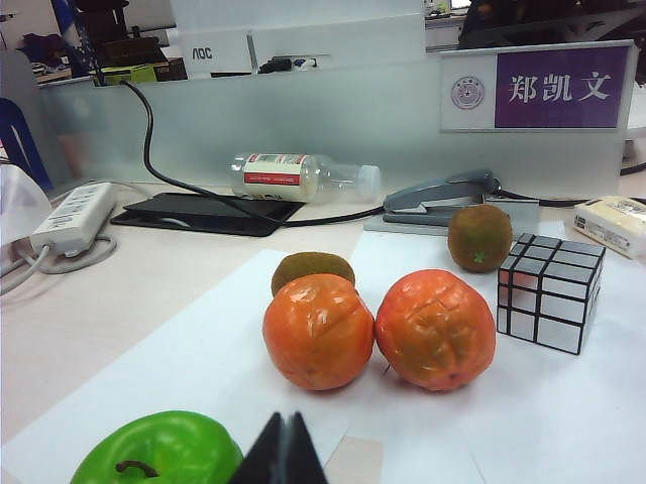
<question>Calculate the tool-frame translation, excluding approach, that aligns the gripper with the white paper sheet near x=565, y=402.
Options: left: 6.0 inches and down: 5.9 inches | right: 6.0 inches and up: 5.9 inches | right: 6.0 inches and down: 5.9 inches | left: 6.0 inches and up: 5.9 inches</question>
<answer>right: 6.0 inches and down: 5.9 inches</answer>
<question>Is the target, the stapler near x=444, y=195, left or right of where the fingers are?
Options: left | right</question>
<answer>right</answer>
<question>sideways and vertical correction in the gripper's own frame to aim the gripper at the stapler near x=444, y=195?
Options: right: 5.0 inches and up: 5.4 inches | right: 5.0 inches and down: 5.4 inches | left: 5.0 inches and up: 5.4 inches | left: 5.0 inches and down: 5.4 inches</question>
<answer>right: 5.0 inches and down: 5.4 inches</answer>
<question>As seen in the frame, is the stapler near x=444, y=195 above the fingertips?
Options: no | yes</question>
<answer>yes</answer>
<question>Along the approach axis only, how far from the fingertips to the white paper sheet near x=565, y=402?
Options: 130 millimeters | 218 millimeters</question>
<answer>130 millimeters</answer>
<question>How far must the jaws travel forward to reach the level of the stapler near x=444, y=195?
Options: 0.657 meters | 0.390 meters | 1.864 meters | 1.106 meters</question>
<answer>0.390 meters</answer>
